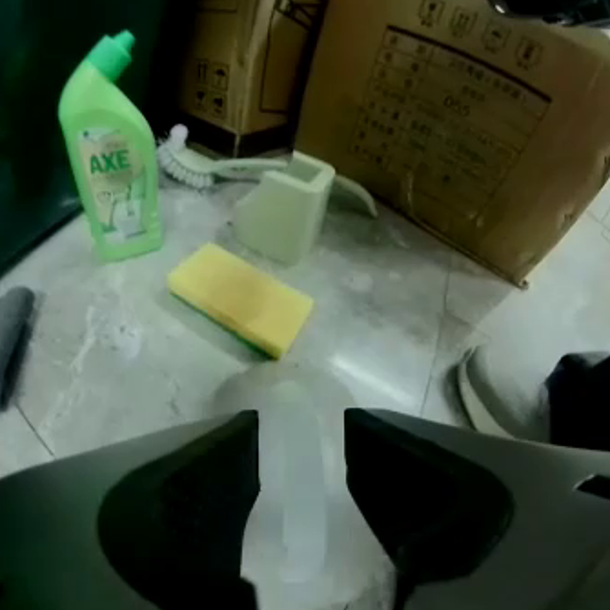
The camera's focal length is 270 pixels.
Can you estimate how long the sponge at (215, 281) is in centimeters? Round it.
Roughly 14 centimetres at its longest.
What's the range from the camera to the sponge at (215, 281) in centimeters? Round it.
Its depth is about 28 centimetres.
